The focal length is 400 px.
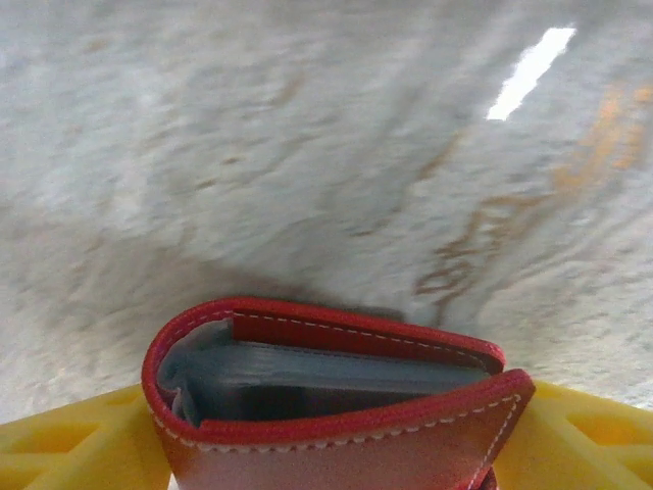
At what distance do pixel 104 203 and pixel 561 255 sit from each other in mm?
90

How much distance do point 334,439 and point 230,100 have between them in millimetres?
58

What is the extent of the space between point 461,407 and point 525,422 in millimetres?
15

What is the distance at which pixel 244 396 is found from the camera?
0.251 ft

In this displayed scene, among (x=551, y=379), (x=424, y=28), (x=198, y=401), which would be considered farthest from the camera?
(x=551, y=379)

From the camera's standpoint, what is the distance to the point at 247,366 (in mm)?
79

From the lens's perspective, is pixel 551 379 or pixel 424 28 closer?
pixel 424 28

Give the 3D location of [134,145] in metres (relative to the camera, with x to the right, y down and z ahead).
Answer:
(-0.034, -0.018, 0.070)

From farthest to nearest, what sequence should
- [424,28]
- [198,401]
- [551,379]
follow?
[551,379], [198,401], [424,28]

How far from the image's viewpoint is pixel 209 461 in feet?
0.218

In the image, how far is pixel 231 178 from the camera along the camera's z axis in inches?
2.85

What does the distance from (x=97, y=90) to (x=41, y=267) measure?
4.5 cm

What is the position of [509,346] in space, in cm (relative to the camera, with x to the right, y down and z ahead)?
(4.3, 2.4, 9.4)

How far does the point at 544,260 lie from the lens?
0.080 meters

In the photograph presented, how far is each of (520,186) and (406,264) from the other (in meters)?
0.026

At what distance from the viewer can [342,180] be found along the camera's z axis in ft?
0.236

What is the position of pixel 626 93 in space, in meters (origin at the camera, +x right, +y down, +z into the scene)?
(0.047, -0.024, 0.062)

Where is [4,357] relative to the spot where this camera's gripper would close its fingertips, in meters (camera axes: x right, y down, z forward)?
(-0.086, -0.006, 0.011)

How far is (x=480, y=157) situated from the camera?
0.068 m

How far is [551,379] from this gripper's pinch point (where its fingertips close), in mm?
56

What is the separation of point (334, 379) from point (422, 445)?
0.066 feet

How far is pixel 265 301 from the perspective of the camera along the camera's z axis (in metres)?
0.086

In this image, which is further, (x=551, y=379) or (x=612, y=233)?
(x=551, y=379)

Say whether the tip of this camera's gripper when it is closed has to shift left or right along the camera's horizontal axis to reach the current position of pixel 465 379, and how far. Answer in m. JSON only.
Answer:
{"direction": "right", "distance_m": 0.029}

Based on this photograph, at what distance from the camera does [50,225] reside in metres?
0.080
